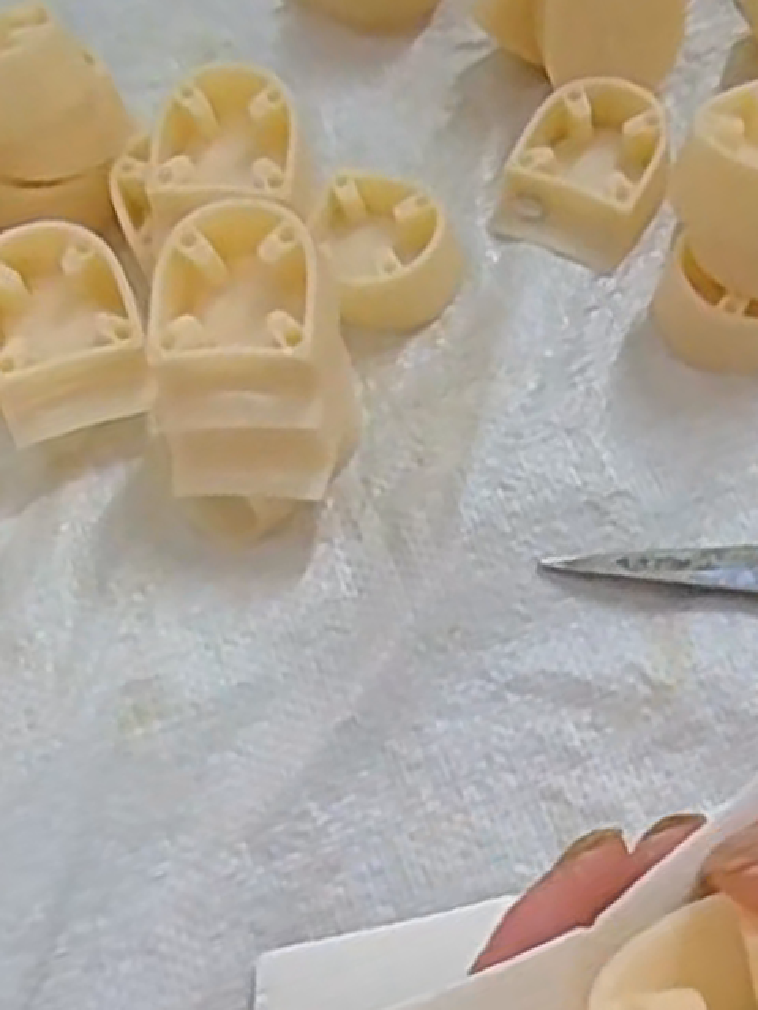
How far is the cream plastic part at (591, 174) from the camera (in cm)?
40.6
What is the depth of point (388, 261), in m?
0.39
